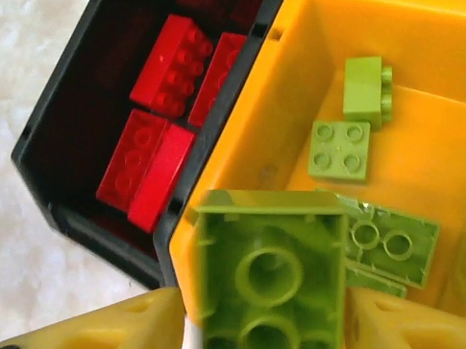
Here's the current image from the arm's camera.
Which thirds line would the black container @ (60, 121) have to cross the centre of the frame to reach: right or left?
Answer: right
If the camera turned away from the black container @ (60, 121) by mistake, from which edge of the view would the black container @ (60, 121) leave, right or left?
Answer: left
